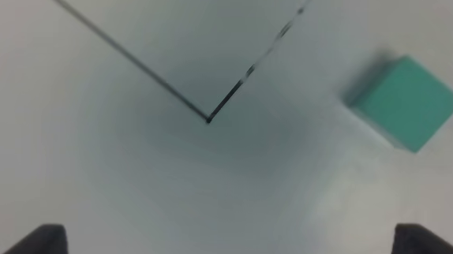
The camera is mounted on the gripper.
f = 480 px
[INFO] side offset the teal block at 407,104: Right 10.2cm
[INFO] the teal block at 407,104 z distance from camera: 26.9cm
